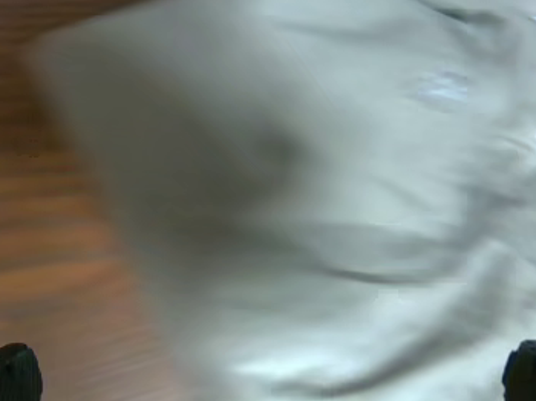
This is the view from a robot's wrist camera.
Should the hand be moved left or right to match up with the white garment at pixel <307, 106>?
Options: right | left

right

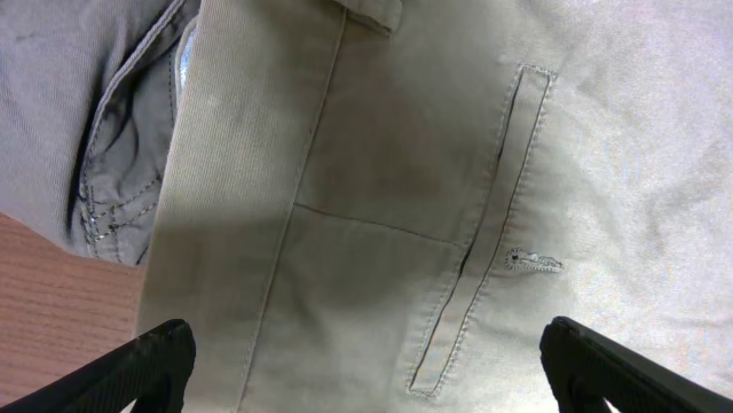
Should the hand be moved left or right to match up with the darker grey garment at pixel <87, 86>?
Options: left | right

left

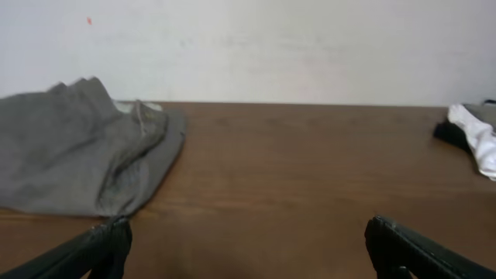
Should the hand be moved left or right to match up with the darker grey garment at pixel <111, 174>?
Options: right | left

left

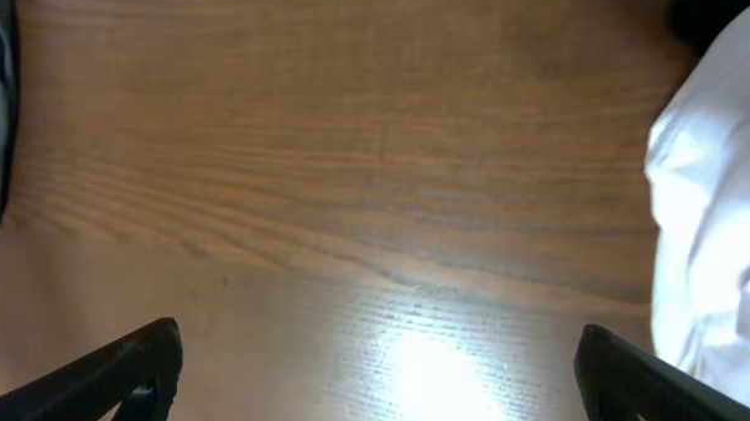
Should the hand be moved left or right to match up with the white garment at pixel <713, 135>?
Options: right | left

right

